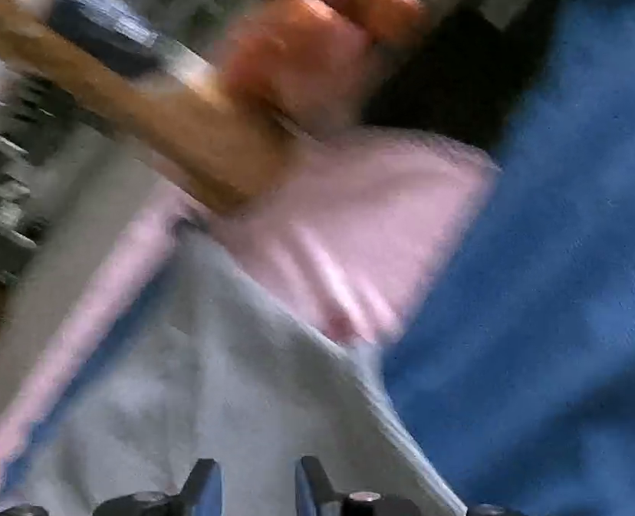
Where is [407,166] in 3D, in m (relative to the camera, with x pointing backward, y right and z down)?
(-0.327, 0.053, -0.054)

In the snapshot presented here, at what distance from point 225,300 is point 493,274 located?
6.56 inches

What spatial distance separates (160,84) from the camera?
350 millimetres

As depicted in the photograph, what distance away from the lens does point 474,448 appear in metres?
0.193

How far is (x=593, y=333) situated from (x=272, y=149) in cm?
27.8

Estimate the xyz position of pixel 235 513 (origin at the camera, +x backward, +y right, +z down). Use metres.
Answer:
(-0.263, -0.040, 0.127)

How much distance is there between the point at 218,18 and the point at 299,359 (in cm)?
215.9

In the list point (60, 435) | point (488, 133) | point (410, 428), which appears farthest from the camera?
point (60, 435)

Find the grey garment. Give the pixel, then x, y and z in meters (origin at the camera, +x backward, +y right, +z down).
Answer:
(173, 389), at (-0.336, -0.088, 0.080)

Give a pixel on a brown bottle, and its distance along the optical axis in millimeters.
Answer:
(128,90), 340 millimeters

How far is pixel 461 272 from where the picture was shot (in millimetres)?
236

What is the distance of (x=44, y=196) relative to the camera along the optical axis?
2187 millimetres

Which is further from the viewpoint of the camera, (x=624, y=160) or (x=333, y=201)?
(x=333, y=201)

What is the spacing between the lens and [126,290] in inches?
18.89

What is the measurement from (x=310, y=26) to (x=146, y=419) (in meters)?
0.267

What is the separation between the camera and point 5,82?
191.5 cm

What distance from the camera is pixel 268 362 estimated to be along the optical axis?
0.292 meters

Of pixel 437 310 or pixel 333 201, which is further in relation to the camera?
pixel 333 201

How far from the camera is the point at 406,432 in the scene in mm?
211
